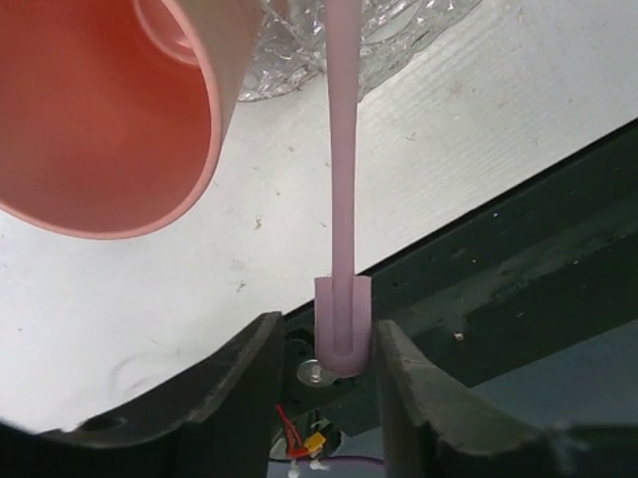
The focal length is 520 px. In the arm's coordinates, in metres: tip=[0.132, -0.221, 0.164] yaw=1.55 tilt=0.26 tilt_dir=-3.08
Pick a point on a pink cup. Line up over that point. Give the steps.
Pink cup: at (87, 66)
Spot straight below the gripper: (346, 129)
Offset right in the image ≈ -0.101 m
Offset up in the image ≈ 0.048 m
Image right, in the arm's axes = (cos(yaw), sin(yaw)) = (cos(1.55), sin(1.55)) = (0.021, 1.000)
Image up, in the arm's axes = (-sin(yaw), cos(yaw)) = (-1.000, 0.021)
Move = offset right · image right + offset up · image up = -0.101 · (0.021, 1.000) + 0.048 · (-1.000, 0.021) = (-0.050, -0.100) m
Target = tip + move = (0.132, -0.221) + (-0.050, -0.100) = (0.082, -0.321) m
Length of the move = √((-0.050)² + (-0.100)²) = 0.112 m
Lined up before moving (within 0.02 m)? 0.112 ≥ 0.02, so no
